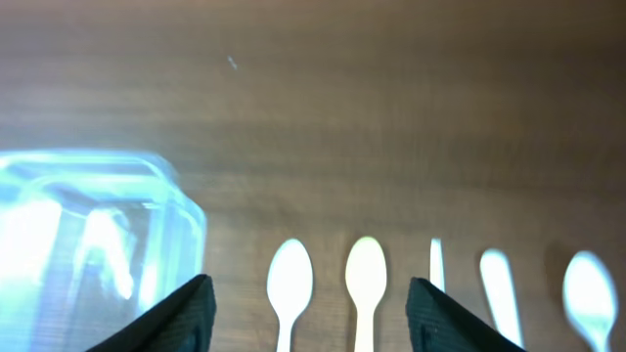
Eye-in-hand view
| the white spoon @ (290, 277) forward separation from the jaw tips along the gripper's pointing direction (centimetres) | 13.8 |
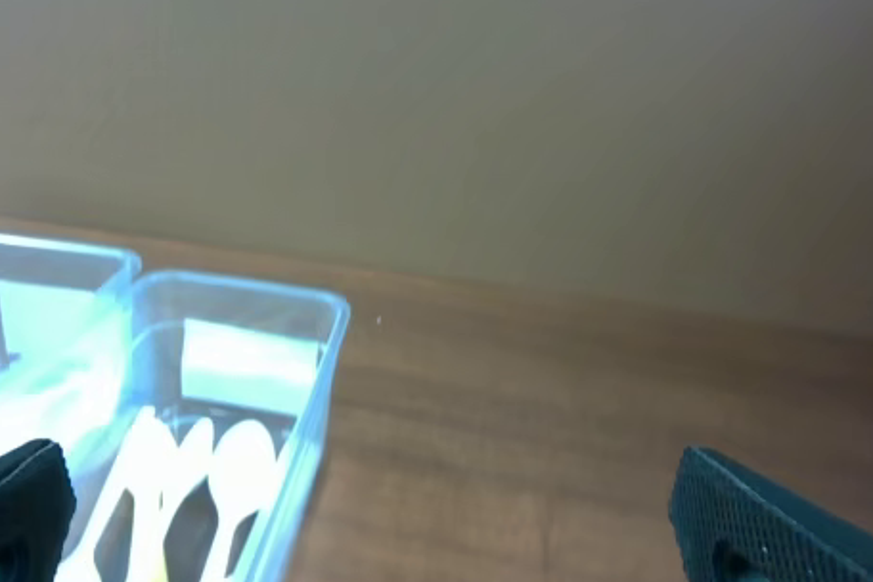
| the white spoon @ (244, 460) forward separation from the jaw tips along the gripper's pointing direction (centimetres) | 20.4 |
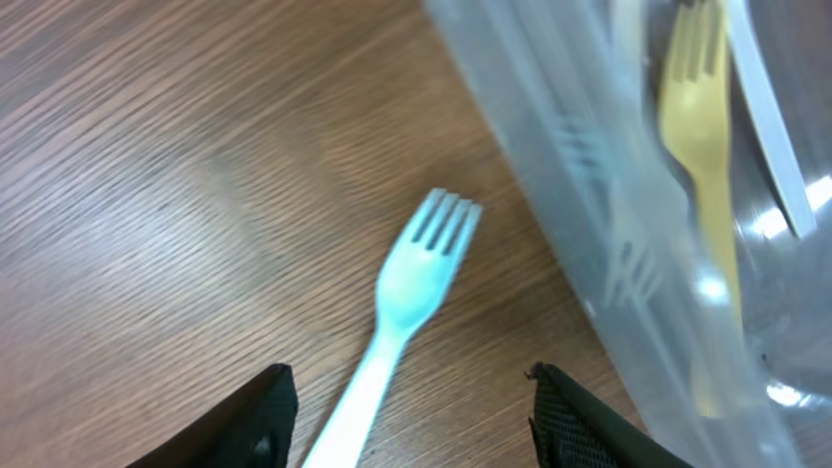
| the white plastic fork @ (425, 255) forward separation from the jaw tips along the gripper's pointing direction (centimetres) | 6.9 |
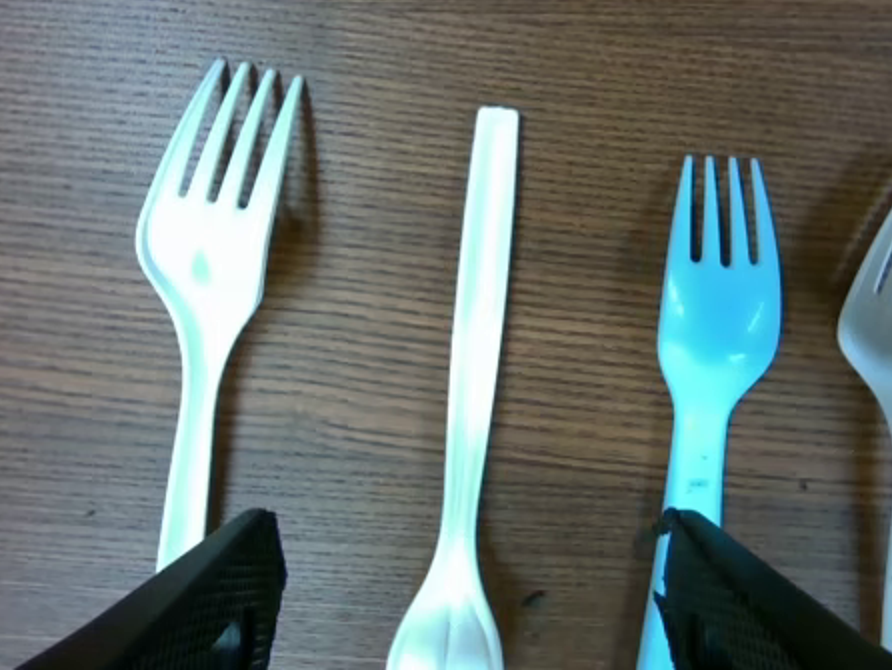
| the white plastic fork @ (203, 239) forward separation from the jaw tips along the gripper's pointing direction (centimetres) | 5.7 |
